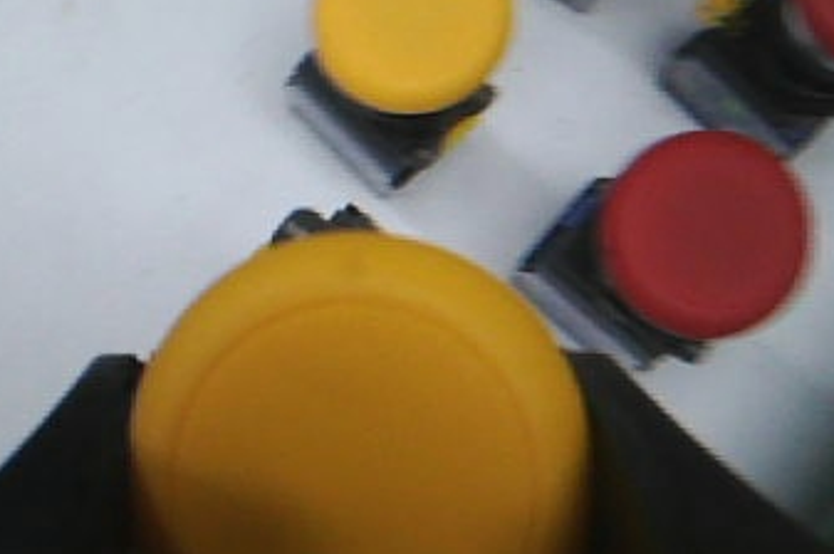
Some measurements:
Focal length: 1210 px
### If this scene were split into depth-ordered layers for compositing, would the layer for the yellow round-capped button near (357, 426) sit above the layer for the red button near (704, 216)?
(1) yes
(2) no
(1)

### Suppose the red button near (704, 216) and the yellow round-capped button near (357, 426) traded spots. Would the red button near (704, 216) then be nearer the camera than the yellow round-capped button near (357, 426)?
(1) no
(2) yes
(2)

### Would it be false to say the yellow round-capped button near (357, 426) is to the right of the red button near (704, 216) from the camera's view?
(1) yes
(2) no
(1)

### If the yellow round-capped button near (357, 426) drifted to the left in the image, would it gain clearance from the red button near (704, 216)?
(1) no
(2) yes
(2)

